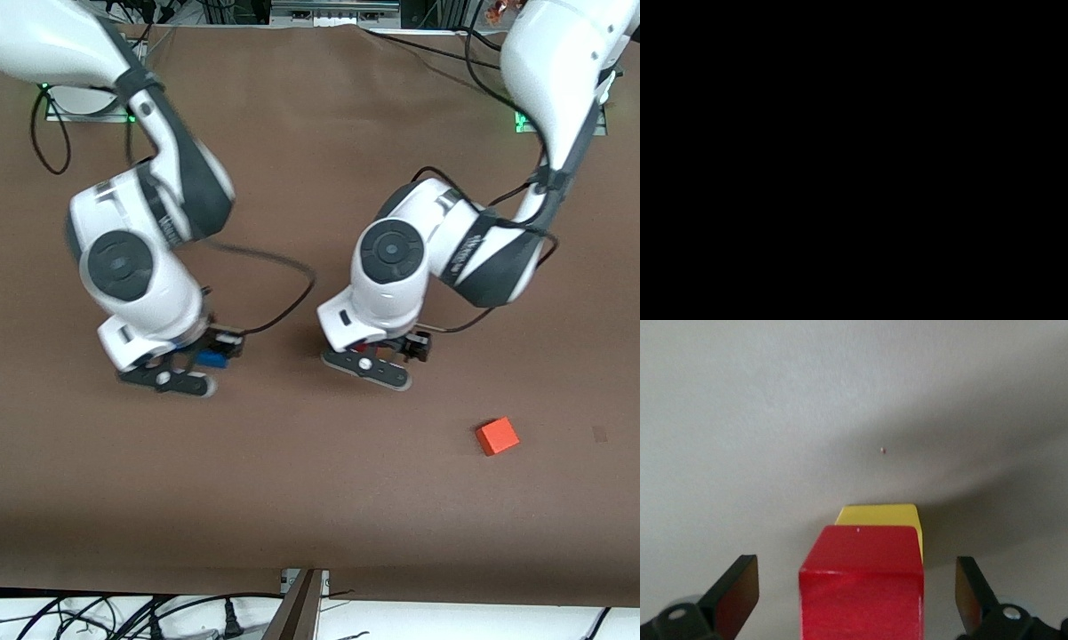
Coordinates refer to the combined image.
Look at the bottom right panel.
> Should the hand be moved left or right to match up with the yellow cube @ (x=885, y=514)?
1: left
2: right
2
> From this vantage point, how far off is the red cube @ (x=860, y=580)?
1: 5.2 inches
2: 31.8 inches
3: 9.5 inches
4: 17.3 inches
1
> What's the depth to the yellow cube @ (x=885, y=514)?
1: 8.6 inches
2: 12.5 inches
1
